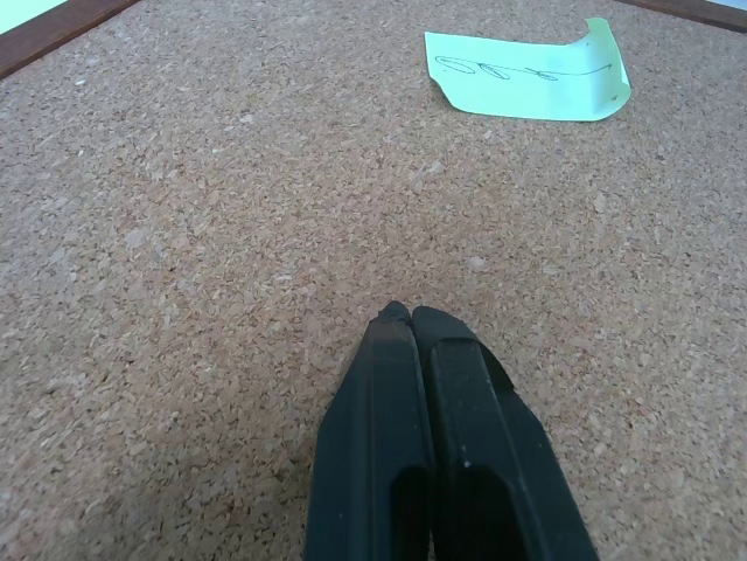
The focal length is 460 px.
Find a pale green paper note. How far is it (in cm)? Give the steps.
Location: (577, 81)
Endpoints: (438, 83), (623, 66)
Size in pixels = sqrt((623 - 438)^2 + (83 - 66)^2) = 186 px
Real size: about 6.5 cm
Distance = focal length * real size / size in pixels = 460 * 6.5 / 186 = 16.1 cm
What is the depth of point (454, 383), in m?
0.07
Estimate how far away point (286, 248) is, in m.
0.12
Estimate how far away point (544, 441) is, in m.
0.06
